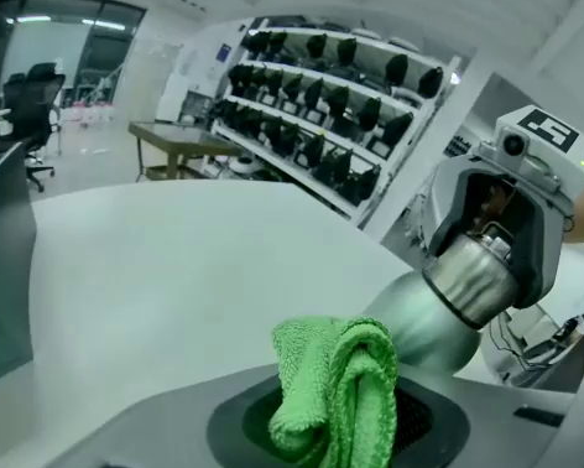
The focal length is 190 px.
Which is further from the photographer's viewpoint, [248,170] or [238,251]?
[248,170]

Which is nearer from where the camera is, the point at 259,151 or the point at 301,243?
the point at 301,243

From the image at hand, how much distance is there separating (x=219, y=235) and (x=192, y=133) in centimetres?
143.8

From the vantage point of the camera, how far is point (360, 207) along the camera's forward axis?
1.347m

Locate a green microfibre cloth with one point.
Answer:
(342, 406)

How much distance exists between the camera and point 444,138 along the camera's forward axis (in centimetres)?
128.6

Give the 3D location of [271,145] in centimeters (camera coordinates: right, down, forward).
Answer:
(-20.6, -82.6, 174.0)

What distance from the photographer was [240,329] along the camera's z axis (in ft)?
0.431

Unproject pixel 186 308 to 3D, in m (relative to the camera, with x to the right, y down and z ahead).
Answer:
(-0.082, 0.053, 0.129)

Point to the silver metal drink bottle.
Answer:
(422,315)

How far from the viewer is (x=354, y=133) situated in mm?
1400

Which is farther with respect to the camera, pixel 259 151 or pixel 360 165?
pixel 259 151

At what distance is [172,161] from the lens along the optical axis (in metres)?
1.004

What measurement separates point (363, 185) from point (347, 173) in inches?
7.14

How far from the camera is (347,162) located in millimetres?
1332

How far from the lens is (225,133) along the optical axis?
199.2 cm

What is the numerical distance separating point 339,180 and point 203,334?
1430 mm

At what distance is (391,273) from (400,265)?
0.073 m

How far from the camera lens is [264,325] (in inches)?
5.61
